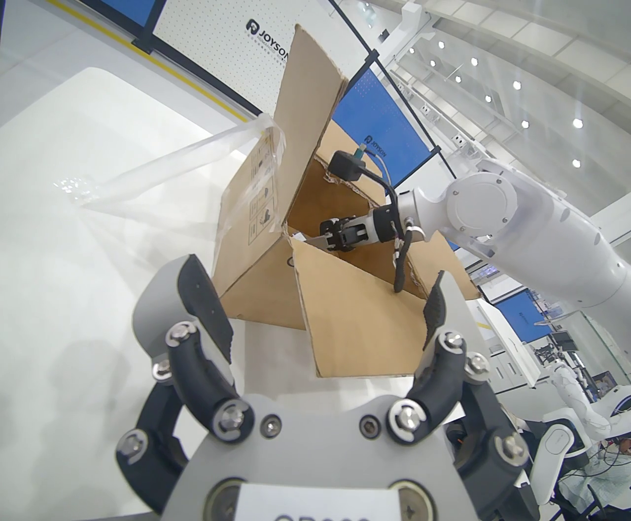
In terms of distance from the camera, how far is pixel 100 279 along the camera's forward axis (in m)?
0.23

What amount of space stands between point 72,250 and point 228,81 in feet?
7.84

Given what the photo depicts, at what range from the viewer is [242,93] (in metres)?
2.06

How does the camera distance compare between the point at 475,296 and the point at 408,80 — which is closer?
the point at 475,296

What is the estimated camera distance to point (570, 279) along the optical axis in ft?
0.79

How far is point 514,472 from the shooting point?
0.05 m

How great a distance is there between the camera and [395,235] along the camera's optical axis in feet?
1.10

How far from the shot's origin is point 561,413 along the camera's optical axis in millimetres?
1293

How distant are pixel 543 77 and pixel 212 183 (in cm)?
629.8

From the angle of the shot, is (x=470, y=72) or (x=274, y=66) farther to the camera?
(x=470, y=72)

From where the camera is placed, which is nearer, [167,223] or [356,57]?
[167,223]

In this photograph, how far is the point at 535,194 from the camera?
242 mm

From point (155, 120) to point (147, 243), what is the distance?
11.03 inches

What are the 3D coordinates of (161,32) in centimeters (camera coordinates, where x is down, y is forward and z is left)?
(-170.2, 159.9, 118.9)

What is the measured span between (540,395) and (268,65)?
393.0cm

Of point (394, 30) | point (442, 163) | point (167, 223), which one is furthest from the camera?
point (394, 30)

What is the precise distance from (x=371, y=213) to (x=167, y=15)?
2392 mm

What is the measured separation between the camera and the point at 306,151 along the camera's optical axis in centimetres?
17.3

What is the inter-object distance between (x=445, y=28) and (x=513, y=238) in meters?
6.66

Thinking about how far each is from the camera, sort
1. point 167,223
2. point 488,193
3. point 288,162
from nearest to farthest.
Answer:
point 288,162 → point 488,193 → point 167,223

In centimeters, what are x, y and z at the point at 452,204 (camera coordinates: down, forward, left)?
(-6.7, 27.5, -15.6)

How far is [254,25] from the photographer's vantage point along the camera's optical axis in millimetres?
1708

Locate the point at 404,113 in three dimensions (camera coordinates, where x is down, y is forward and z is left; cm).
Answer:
(-162.6, 254.8, -93.2)
